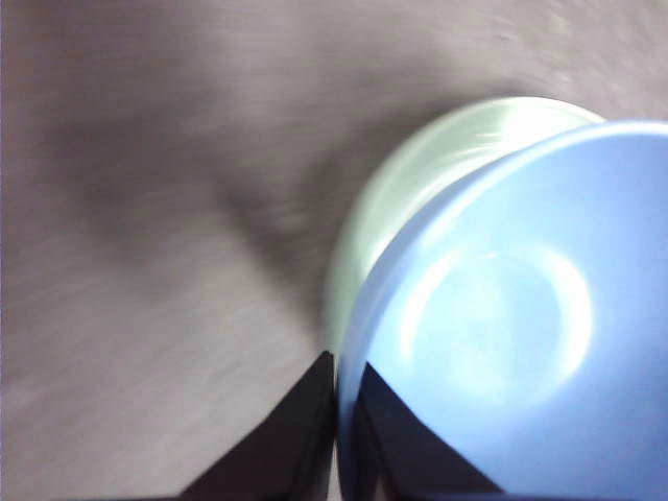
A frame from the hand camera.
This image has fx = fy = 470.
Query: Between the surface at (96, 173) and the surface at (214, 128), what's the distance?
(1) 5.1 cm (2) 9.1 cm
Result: (1) 5.1 cm
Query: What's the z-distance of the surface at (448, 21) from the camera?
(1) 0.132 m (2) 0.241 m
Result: (2) 0.241 m
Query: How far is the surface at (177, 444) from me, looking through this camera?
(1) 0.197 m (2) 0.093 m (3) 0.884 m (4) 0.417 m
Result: (1) 0.197 m
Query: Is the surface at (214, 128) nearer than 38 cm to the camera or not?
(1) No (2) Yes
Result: (2) Yes
